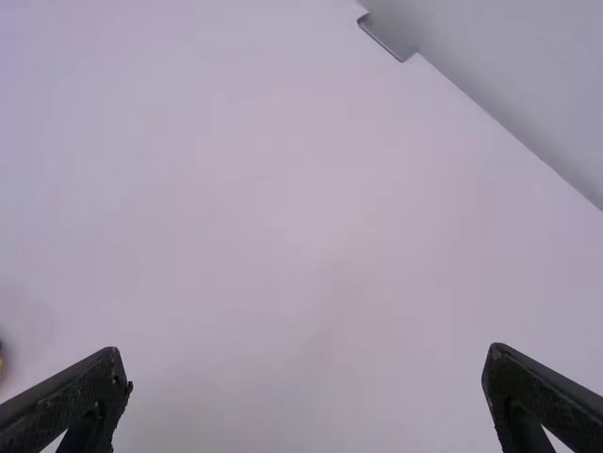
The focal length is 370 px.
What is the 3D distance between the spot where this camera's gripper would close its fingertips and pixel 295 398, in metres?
0.135

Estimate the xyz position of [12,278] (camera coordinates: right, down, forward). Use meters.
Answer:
(-0.156, 0.026, 0.197)

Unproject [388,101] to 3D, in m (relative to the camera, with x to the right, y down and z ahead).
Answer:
(0.079, -0.118, 0.337)

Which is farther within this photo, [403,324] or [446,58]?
[446,58]

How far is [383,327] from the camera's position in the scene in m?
0.248

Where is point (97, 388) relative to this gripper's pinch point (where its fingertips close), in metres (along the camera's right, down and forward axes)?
(-0.047, 0.001, -0.011)

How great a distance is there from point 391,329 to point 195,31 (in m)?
0.280

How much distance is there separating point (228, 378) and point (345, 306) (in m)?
0.087

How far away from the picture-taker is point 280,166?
27.5 centimetres

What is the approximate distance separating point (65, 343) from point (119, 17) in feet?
0.805

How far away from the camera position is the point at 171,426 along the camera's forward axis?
19.1 cm

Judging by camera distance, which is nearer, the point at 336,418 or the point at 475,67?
the point at 336,418

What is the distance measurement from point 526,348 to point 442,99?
0.236 meters

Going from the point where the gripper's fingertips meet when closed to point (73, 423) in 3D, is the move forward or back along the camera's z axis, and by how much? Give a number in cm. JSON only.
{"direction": "back", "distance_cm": 2.0}

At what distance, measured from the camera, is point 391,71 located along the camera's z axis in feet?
1.167

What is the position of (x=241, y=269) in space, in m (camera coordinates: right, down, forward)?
(-0.039, 0.024, 0.236)

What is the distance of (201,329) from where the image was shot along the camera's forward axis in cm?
21.4

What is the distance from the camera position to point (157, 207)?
0.772 ft

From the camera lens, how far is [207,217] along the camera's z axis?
0.243m

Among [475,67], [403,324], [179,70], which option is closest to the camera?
[403,324]

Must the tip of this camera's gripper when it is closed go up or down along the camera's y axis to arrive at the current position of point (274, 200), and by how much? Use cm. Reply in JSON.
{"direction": "up", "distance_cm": 5.6}

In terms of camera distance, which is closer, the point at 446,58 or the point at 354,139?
the point at 354,139

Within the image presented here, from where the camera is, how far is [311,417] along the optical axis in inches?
8.37

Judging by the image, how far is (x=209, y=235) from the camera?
238 mm

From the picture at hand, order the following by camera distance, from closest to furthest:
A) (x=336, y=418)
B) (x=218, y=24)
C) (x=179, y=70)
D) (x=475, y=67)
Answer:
(x=336, y=418) < (x=179, y=70) < (x=218, y=24) < (x=475, y=67)

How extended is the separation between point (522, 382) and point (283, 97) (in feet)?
0.895

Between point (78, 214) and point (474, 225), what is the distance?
291 mm
